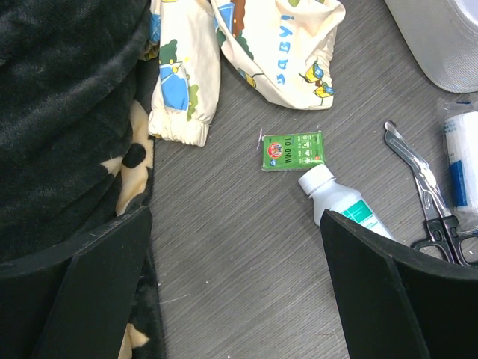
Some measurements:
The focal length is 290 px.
The scissors lies roughly 20.7 centimeters from the fingertips.
Along where the gripper points, the separation between its tips and the white bottle is 6.4 centimeters.
The lateral move that lines the hand up with the white bottle is 7.9 centimeters to the right.
